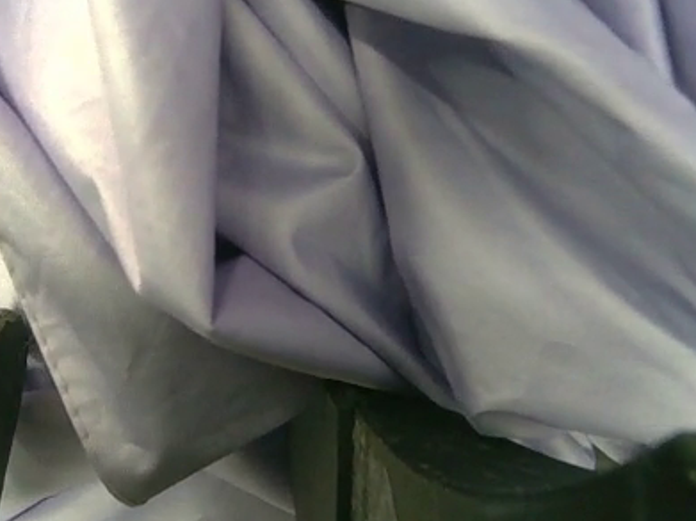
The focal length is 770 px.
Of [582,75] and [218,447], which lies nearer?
[582,75]

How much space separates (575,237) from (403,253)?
21 mm

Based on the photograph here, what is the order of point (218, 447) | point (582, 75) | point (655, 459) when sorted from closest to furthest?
point (655, 459)
point (582, 75)
point (218, 447)

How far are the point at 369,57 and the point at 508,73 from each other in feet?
0.06

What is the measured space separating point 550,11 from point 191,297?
0.05 metres

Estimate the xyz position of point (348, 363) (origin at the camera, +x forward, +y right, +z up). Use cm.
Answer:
(10.6, 0.0, -1.4)

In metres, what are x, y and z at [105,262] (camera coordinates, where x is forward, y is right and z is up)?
(0.104, -0.034, 0.000)

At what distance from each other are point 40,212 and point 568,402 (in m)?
0.07

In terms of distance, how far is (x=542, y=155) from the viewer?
0.10 metres

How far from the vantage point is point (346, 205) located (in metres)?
0.10

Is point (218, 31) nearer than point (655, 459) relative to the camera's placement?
No

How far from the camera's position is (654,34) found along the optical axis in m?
0.10

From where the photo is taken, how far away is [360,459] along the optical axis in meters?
0.09

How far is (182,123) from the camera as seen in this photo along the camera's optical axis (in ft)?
0.31

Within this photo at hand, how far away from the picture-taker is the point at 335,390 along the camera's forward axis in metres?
0.10

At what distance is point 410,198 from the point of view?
0.10m

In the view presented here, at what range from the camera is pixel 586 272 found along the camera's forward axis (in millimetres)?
104

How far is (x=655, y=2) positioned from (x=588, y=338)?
0.04 meters

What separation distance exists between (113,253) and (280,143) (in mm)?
28

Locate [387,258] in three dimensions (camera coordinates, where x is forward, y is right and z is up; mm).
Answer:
(109, 5, 0)

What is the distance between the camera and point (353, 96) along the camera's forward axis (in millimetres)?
104

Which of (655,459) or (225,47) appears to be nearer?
(655,459)

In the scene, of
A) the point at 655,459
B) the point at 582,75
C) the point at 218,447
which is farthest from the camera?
the point at 218,447
